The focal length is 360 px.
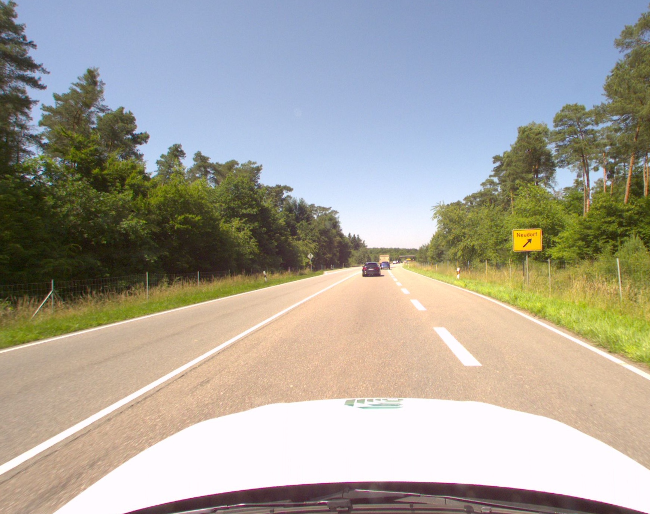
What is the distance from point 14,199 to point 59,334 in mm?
13124

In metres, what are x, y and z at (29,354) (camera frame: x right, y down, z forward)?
(-5.01, 1.67, 6.94)

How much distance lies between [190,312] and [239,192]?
31570 mm

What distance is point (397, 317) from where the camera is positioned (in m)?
9.47

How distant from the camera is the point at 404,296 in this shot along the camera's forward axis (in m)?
15.3

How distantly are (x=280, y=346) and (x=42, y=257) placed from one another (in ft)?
61.0

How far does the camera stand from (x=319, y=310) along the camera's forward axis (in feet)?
37.7

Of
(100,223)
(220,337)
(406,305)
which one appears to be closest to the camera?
(220,337)

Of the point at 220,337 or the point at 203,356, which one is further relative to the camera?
the point at 220,337

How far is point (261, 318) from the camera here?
10.1 m

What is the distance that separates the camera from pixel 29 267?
19.2m

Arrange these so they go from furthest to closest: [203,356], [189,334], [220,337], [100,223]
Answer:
[100,223], [189,334], [220,337], [203,356]

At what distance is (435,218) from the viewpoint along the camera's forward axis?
127 ft

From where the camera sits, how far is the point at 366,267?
35642 millimetres

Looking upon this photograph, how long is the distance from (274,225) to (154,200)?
27220 mm

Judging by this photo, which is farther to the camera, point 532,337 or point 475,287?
point 475,287

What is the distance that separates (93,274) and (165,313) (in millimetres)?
13233

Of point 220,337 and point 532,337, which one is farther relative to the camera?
point 220,337

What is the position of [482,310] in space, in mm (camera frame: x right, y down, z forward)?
(4702, 1570, 10206)

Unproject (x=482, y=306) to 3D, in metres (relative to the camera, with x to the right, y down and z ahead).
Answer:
(5.07, 1.57, 11.03)

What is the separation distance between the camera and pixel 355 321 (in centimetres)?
921

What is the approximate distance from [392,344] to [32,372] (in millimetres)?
5464

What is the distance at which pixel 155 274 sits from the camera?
24.5m
